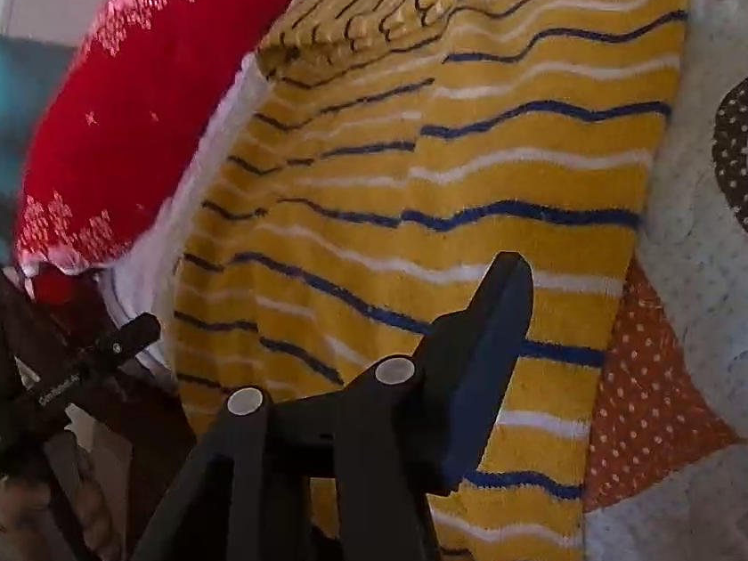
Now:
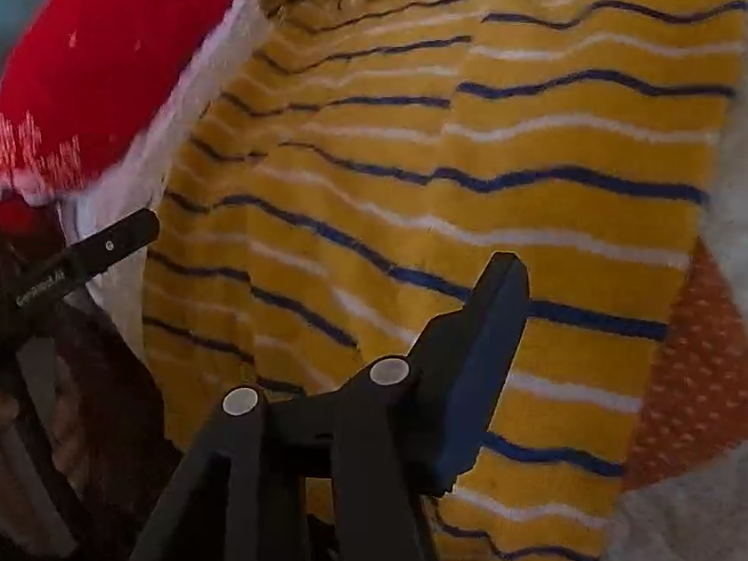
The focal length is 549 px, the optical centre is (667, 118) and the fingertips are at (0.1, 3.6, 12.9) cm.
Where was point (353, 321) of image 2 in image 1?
[339, 363]
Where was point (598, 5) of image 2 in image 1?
[543, 35]
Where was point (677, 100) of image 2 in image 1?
[614, 122]
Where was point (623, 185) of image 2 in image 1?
[562, 215]
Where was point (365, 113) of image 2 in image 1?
[348, 163]
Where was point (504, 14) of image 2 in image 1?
[460, 54]
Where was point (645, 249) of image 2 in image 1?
[582, 277]
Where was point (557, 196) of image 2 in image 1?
[504, 230]
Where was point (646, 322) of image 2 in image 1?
[587, 350]
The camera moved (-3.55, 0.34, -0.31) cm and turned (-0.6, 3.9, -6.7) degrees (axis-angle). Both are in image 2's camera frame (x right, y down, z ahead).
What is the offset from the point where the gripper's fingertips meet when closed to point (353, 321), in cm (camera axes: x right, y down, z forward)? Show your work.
Match in image 1: (339, 363)
Lens distortion: too large to triangulate
Depth by eye ≈ 16.8 cm
Right of the camera ≈ -11.6 cm
Down from the camera ≈ 7.5 cm
Offset = (right, down, depth) - fingertips = (-11.6, 7.5, 16.8) - (0.1, 3.6, 12.9) = (-11.7, 3.9, 3.9) cm
Between the fingers? no
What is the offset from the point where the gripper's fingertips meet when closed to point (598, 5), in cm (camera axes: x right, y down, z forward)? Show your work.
Match in image 1: (543, 35)
Lens distortion: small
Corrected for the turn = (543, 35) rotated by (0.6, -3.9, 6.7) degrees = (514, 11)
Parallax in x = 514 - 598 = -84 px
Pixels from centre = 514 - 667 = -153 px
Depth = (focal length * move right - pixels from centre * move ahead) / parallax = (549 * (-3.55) - (-153) * (-0.31)) / (-84) = (-1948.95 - 47.43) / (-84) = -1996.38 / (-84) = 23.8 cm
Right of the camera = (x - centre x) * depth / focal length = (598 - 667) * 23.8 / 549 = -3.0 cm
Down from the camera = (y - centre y) * depth / focal length = (5 - 118) * 23.8 / 549 = -4.9 cm
Offset = (right, down, depth) - fingertips = (-3.0, -4.9, 23.8) - (0.1, 3.6, 12.9) = (-3.1, -8.5, 10.9) cm
Between the fingers? no
